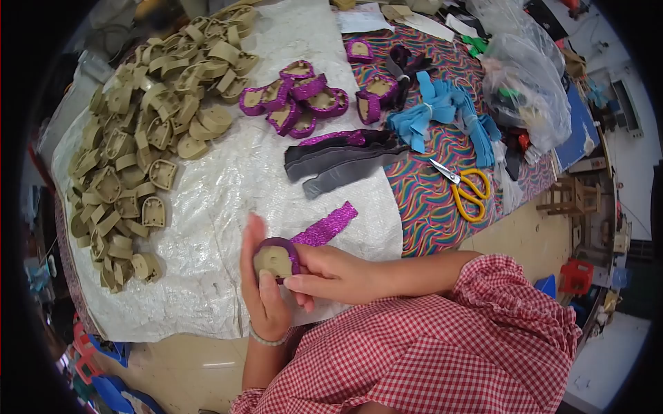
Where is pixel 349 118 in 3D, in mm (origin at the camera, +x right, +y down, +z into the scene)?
(9, -170, 350)

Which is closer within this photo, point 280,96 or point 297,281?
point 297,281

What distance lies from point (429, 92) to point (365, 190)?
0.250 metres

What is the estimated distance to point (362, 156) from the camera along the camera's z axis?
0.324 m

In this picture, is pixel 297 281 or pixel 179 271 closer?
pixel 297 281

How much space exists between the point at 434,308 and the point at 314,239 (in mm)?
208

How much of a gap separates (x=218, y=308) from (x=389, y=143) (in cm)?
41.7

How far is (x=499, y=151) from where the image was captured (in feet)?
1.285

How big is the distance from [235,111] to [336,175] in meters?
0.227

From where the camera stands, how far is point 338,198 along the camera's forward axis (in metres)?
0.347

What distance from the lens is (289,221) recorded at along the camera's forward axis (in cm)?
33.2

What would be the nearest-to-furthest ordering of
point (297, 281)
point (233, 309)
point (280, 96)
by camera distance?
1. point (297, 281)
2. point (280, 96)
3. point (233, 309)

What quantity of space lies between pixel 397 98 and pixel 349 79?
0.323 feet

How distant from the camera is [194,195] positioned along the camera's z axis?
302 millimetres

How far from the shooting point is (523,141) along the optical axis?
0.391m

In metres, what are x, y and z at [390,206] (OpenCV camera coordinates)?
(0.076, -0.012, 0.348)

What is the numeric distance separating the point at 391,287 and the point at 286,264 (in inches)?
5.04

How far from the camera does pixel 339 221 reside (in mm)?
339

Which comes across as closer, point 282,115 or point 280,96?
point 280,96

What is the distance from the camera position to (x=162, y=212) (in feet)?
0.911

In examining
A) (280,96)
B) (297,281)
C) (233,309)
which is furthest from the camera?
(233,309)

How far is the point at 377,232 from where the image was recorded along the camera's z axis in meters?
0.336

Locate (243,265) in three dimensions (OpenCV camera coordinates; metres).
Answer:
(-0.110, 0.056, 0.206)
